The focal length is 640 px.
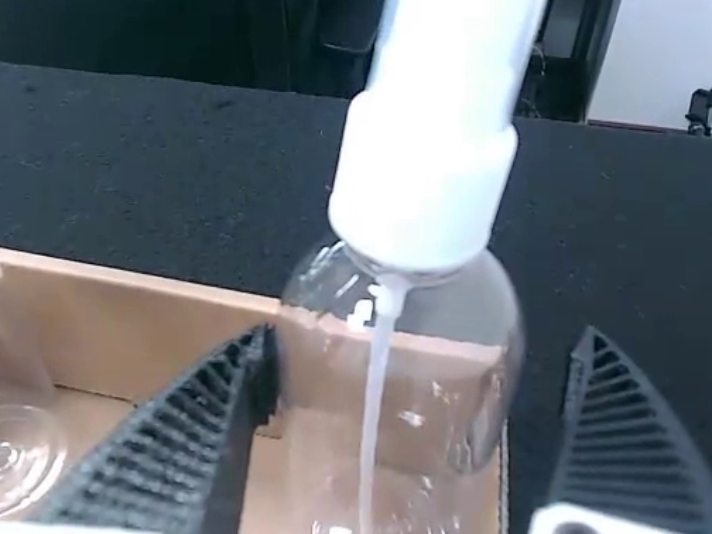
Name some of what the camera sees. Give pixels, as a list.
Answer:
- corner bottle (452, 310)
- pale dip tube (375, 394)

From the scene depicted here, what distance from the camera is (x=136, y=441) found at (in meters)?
0.09

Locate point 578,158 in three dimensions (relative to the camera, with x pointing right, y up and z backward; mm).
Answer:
(95, 46, -277)

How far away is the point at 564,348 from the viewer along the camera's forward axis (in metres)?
0.21

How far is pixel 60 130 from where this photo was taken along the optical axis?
0.927ft

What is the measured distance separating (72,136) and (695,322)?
10.13 inches

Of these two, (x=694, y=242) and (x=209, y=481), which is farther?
(x=694, y=242)

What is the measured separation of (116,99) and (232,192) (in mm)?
95

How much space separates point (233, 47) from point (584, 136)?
1.276 ft

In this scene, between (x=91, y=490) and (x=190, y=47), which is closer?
(x=91, y=490)

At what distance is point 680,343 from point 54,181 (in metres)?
0.24

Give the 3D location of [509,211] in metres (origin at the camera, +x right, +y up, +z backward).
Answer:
(0.060, 0.022, -0.253)

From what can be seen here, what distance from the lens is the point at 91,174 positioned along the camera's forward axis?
0.26m

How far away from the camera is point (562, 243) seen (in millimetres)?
242

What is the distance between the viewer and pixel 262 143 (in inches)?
10.81

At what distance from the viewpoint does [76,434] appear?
0.601 feet

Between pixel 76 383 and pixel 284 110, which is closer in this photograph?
pixel 76 383

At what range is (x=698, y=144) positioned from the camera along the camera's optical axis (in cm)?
28.7
